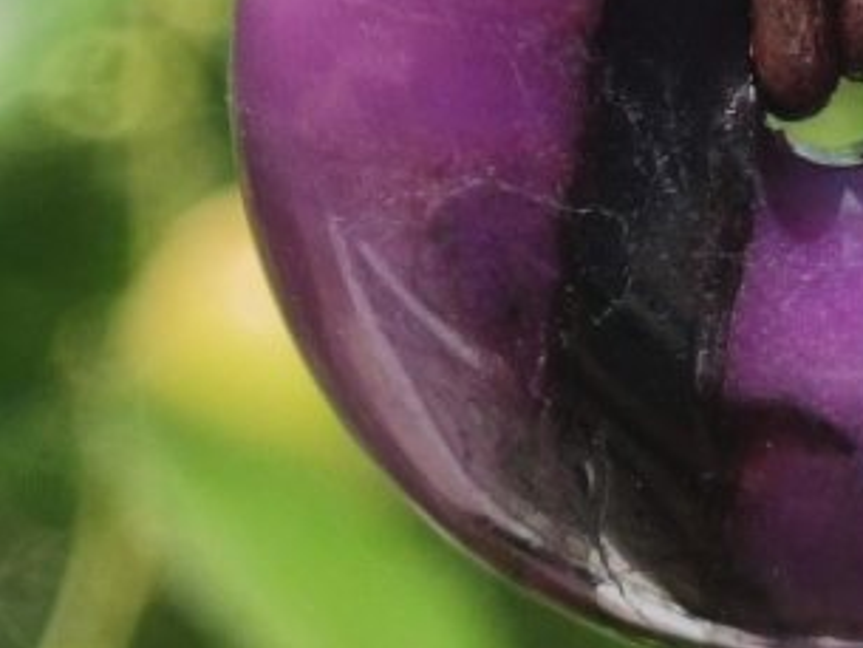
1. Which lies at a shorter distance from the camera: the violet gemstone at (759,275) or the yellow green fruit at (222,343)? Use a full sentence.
When the violet gemstone at (759,275) and the yellow green fruit at (222,343) are compared by distance to the camera, the closer is the violet gemstone.
